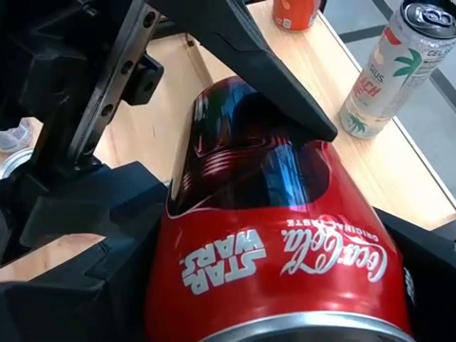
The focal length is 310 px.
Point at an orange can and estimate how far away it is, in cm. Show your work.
Pixel: (292, 18)
Edges: (274, 15), (314, 15)
Size in pixels = 314 - 274 = 40 px
Physical size ≈ 5.7 cm
Depth = focal length * physical size / size in pixels = 310 * 5.7 / 40 = 44.2 cm
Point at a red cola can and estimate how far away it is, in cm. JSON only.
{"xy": [277, 267], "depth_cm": 5.6}
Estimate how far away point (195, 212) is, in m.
0.072
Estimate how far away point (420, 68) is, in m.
0.268
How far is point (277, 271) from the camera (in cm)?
5.5
